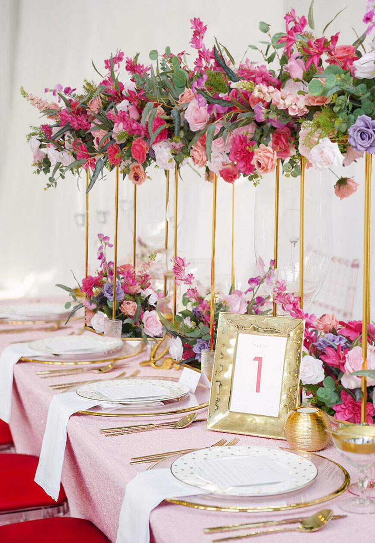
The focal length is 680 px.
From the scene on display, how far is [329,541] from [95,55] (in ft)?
18.7

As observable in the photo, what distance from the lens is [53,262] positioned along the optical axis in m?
6.24

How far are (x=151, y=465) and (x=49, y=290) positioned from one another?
523cm

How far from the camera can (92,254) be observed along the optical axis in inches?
245

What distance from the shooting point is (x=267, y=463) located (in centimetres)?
110

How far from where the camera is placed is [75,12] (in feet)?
19.7

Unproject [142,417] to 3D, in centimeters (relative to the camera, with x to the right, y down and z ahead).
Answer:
(-10, 31, 145)

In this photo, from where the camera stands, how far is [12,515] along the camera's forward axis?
1.66 m

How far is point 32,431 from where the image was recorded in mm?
1867

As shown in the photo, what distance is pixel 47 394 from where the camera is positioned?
162 centimetres

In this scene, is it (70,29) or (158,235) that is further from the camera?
(70,29)

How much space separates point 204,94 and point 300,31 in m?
0.24

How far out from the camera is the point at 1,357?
207cm

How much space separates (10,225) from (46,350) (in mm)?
4385

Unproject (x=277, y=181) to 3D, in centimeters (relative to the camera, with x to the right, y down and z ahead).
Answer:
(20, -19, 147)

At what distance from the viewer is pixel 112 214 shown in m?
6.21

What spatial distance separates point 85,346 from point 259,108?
1.02 metres

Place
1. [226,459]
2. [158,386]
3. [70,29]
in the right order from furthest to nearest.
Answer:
1. [70,29]
2. [158,386]
3. [226,459]

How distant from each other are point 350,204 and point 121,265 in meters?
2.71

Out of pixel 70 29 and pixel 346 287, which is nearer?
pixel 346 287

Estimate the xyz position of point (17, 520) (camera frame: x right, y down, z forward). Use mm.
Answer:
(-420, 613, 1670)

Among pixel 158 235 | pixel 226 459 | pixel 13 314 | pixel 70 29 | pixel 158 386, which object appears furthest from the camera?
pixel 70 29

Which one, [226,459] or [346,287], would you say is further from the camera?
[346,287]
